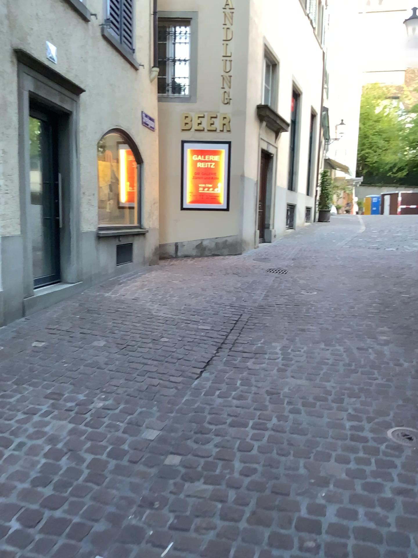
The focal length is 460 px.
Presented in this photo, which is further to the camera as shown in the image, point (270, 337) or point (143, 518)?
point (270, 337)

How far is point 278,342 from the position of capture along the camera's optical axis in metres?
4.09

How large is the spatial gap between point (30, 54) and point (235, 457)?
3914 millimetres

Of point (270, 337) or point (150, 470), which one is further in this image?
point (270, 337)

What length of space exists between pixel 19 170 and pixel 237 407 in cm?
290

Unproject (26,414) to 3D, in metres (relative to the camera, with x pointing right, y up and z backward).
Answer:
(-1.03, -0.80, -2.62)

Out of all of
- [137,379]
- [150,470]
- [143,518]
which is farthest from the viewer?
[137,379]

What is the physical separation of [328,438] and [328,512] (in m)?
0.62

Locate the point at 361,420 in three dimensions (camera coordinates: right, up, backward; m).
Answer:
(0.89, -0.85, -2.67)

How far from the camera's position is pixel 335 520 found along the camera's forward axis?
1850 mm

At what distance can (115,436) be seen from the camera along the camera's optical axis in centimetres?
250

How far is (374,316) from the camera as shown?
15.9 ft

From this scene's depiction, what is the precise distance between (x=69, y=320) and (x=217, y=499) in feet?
9.34

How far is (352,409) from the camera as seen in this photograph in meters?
2.81

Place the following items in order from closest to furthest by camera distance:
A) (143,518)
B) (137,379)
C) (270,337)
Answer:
(143,518), (137,379), (270,337)

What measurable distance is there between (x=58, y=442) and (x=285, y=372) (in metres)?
1.69

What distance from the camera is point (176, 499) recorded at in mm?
2006

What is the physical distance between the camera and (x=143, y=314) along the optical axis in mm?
4820

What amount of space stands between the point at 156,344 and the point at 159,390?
35.6 inches

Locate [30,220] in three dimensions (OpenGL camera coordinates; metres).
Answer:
(-1.77, 0.52, -4.60)

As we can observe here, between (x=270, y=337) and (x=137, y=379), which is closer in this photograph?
(x=137, y=379)

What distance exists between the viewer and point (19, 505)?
1917 millimetres

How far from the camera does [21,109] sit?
4168 millimetres
